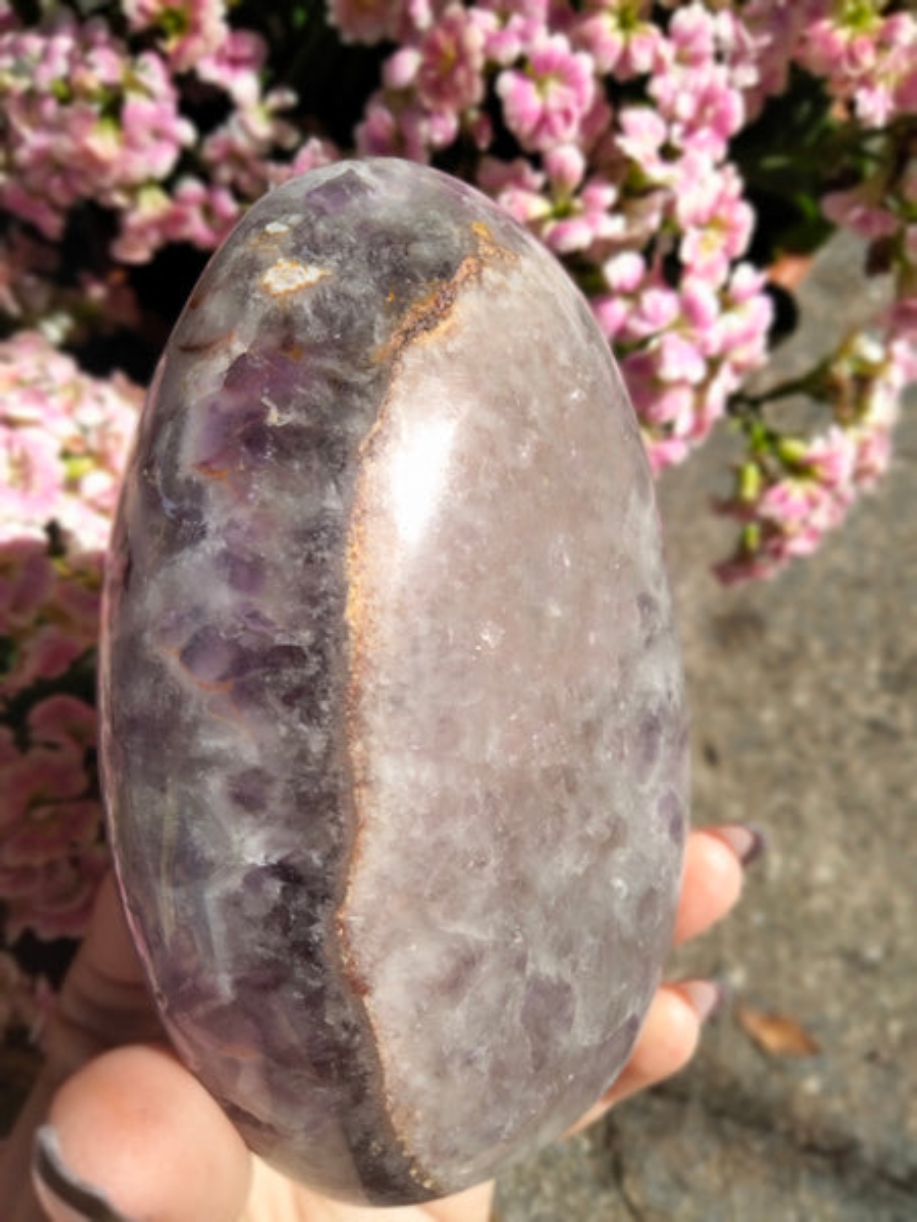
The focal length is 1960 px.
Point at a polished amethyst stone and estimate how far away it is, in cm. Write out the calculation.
Pixel: (396, 691)
Opposite edges: (371, 161), (412, 1196)
Span in pixels = √((412 − 371)² + (1196 − 161)²) = 1036 px
True span ≈ 12.0 cm
Distance = focal length × true span ÷ span in pixels = 1960 × 12.0 ÷ 1036 = 22.7 cm
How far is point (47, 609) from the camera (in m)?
0.287
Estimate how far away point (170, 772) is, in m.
0.223
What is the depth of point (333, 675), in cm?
21.8
